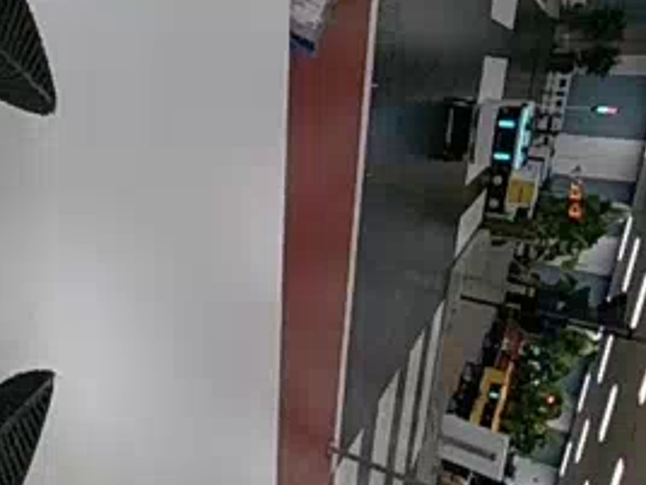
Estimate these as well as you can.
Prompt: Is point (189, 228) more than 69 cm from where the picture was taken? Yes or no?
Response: no

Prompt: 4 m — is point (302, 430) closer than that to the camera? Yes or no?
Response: yes

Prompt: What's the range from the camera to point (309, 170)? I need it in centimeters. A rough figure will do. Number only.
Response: 243

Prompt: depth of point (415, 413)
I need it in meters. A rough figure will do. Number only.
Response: 5.83

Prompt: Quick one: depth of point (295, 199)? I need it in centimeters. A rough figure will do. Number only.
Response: 234

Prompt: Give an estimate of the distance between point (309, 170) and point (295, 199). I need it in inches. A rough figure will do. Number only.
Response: 7

